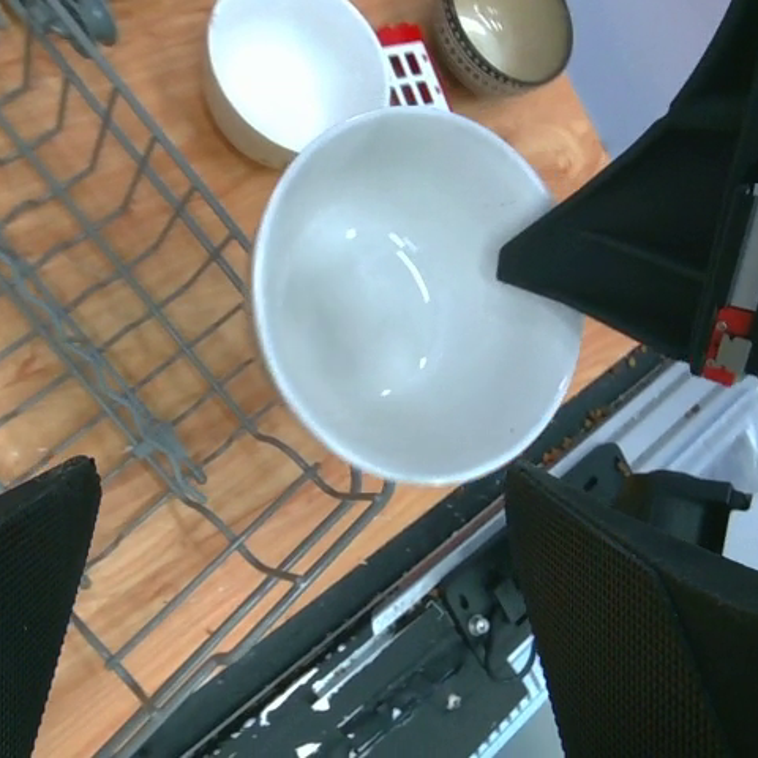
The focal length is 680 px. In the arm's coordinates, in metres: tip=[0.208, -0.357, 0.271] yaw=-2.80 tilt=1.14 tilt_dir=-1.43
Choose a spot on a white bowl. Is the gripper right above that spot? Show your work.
White bowl: pixel (420, 356)
Where the gripper would land: (111, 509)
Offset right in the picture ≈ 0.081 m
Offset up in the picture ≈ 0.054 m
Picture right, in the arm's axes = (cos(yaw), sin(yaw)) = (cos(-2.80), sin(-2.80)) = (-0.942, -0.335)
Picture up, in the arm's axes = (-sin(yaw), cos(yaw)) = (0.335, -0.942)
Move = offset right × picture right + offset up × picture up = 0.081 × (-0.942, -0.335) + 0.054 × (0.335, -0.942) = (-0.058, -0.078) m
Target = tip + move = (0.208, -0.357) + (-0.058, -0.078) = (0.150, -0.435) m
Distance to move = √((-0.058)² + (-0.078)²) = 0.097 m
Lined up (within 0.02 m)? 0.097 ≥ 0.02, so no
